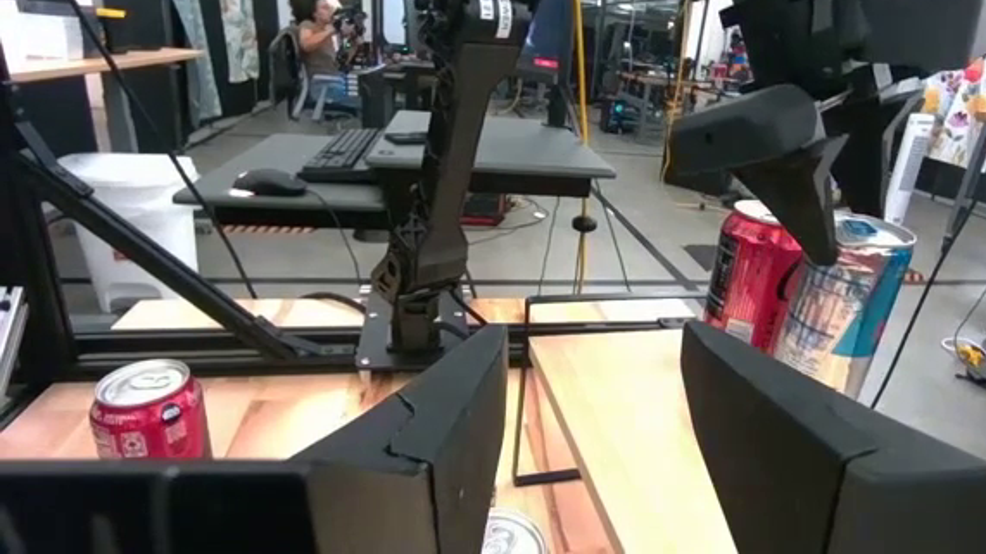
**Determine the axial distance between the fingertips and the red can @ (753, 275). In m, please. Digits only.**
0.253

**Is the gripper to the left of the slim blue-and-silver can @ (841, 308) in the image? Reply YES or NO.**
YES.

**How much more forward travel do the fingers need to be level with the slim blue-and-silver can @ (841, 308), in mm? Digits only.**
184

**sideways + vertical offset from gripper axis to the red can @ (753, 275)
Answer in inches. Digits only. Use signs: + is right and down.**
5.0, 3.8

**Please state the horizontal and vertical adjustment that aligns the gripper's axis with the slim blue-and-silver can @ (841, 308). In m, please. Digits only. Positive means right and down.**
0.153, 0.086

